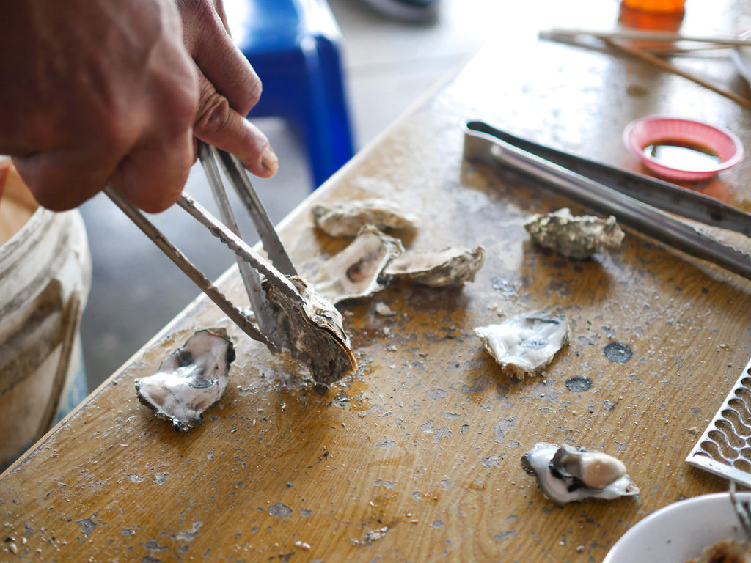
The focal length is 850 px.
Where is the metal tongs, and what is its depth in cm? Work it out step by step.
Pixel: (230, 241)
Opposite edges: (199, 142), (283, 343)
Span in the image = √((283 − 199)² + (343 − 142)²) = 218 px
Real span ≈ 11.7 cm
Depth = focal length × real span ÷ span in the image = 850 × 11.7 ÷ 218 = 45.6 cm
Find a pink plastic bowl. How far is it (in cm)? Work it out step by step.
Pixel: (682, 135)
Opposite edges: (623, 133), (742, 155)
Span in the image = √((742 − 623)² + (155 − 133)²) = 121 px
Real span ≈ 8.9 cm
Depth = focal length × real span ÷ span in the image = 850 × 8.9 ÷ 121 = 62.5 cm
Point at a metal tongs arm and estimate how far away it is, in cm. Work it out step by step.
Pixel: (185, 266)
Opposite edges: (105, 188), (270, 344)
Span in the image = √((270 − 105)² + (344 − 188)²) = 227 px
Real span ≈ 11.3 cm
Depth = focal length × real span ÷ span in the image = 850 × 11.3 ÷ 227 = 42.3 cm
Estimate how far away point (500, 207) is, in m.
0.581
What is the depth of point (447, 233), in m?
0.559
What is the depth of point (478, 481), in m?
0.416
